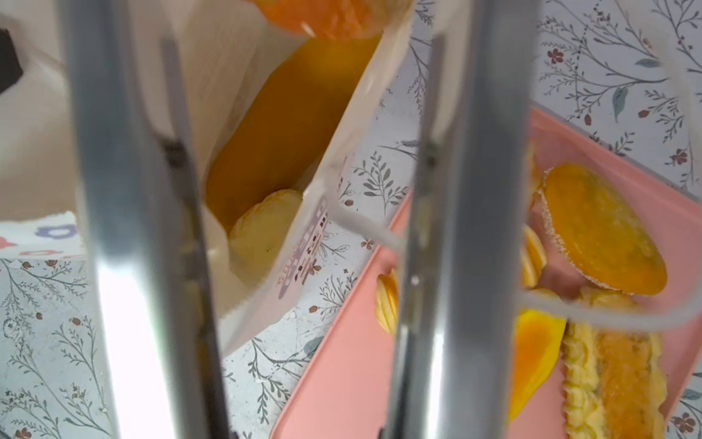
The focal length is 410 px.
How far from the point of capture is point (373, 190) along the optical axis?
38.7cm

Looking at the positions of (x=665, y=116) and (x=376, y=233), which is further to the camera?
(x=665, y=116)

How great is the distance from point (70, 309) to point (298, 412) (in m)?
0.23

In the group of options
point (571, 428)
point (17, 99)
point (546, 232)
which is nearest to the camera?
point (17, 99)

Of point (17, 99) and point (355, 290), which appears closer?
point (17, 99)

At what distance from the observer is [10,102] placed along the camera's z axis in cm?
13.7

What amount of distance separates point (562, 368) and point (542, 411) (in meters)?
0.04

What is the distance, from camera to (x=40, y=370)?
35.2cm

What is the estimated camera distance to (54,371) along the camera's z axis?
1.157ft

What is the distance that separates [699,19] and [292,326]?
0.47 m

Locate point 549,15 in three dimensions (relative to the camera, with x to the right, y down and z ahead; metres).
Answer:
(0.188, -0.184, 0.418)

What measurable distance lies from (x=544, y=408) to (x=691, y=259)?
0.18 metres

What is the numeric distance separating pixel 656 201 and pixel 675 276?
0.205 ft

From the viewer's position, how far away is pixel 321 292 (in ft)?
1.23

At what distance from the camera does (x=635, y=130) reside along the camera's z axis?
40.8 centimetres

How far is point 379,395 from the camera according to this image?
0.36 meters

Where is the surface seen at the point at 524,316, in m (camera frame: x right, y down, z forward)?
(0.132, 0.070, 0.334)

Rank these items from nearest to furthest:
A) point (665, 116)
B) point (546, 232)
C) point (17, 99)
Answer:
1. point (17, 99)
2. point (546, 232)
3. point (665, 116)

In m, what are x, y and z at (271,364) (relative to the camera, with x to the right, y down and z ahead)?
(-0.073, 0.122, 0.363)

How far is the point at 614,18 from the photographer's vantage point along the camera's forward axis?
1.380 feet

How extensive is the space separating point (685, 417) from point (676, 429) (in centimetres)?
1.2

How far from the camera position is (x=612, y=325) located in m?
0.34

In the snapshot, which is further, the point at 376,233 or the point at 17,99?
the point at 376,233
